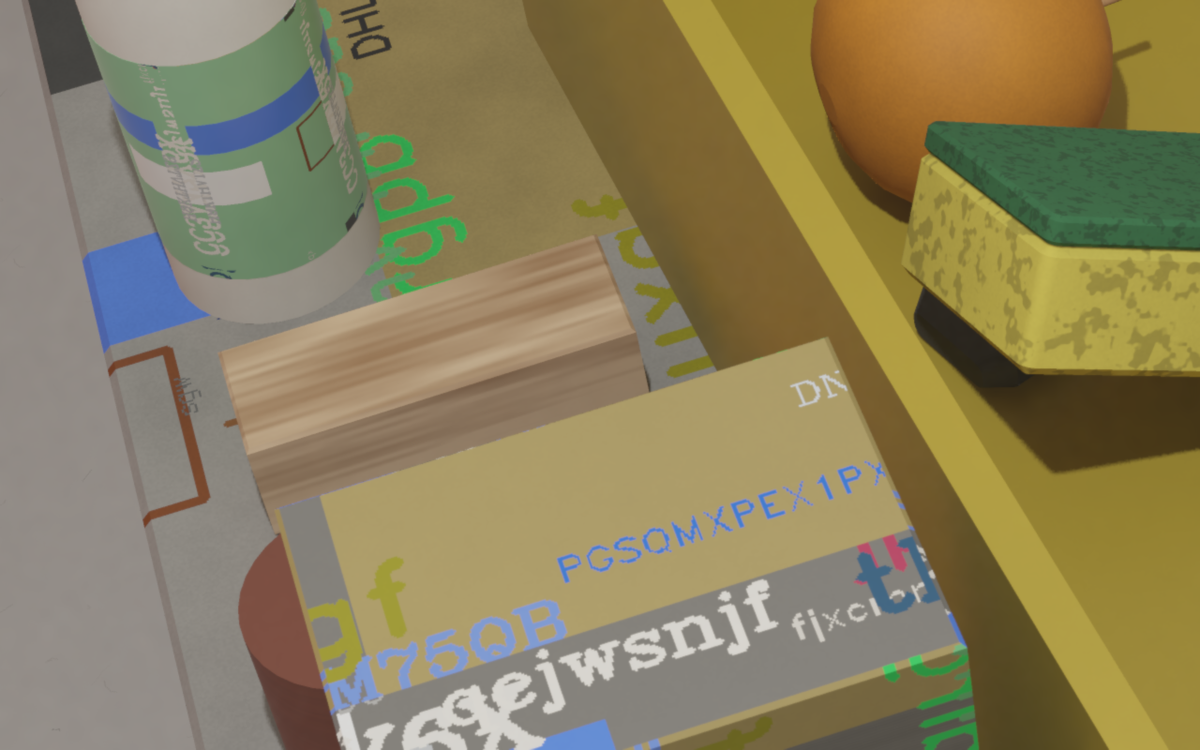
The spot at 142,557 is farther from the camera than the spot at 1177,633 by 38 in.
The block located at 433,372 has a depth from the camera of 28 in.
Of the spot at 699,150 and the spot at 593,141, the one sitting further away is the spot at 593,141.
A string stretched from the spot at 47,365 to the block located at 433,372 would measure 41 in.
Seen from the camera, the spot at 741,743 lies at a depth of 19 in.
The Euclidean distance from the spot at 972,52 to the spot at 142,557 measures 39 in.
